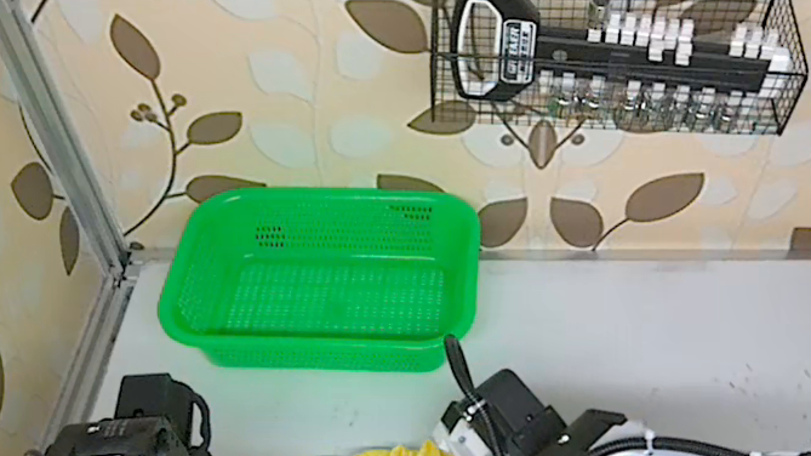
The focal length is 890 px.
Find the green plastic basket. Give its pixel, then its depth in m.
(264, 277), 1.205 m
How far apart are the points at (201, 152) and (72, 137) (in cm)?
15.6
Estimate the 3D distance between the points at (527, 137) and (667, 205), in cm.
22.1
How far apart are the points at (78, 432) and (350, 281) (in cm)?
60.7
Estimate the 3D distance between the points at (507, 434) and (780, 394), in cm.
46.0
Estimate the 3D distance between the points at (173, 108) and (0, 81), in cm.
18.8
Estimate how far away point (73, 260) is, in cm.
119.2
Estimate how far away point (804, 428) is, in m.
1.059
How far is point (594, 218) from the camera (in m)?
1.225
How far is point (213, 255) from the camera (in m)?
1.163
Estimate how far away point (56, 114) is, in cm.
107.1
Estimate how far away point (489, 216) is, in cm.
121.0
